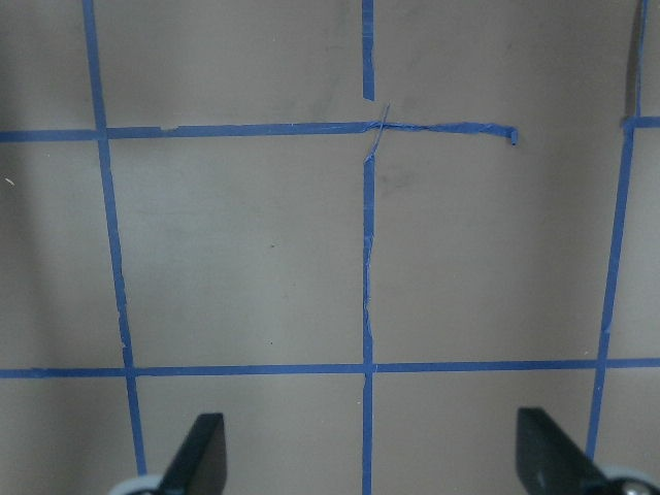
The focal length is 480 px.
(1) Find out if the surface at (585, 342) is farther than 0.79 m from the camera
Solution: no
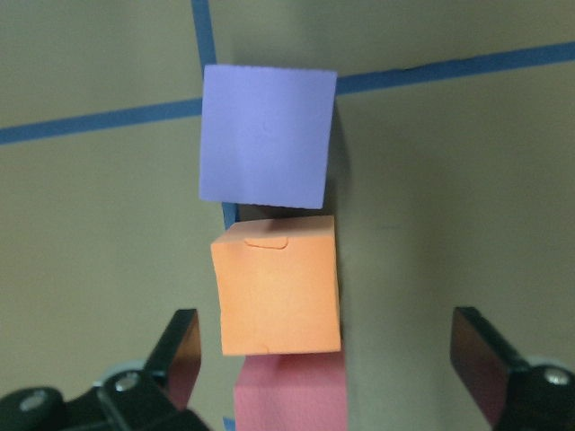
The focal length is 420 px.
(2) Find out if the surface at (462, 398) is farther than 0.1 m from the camera
Solution: yes
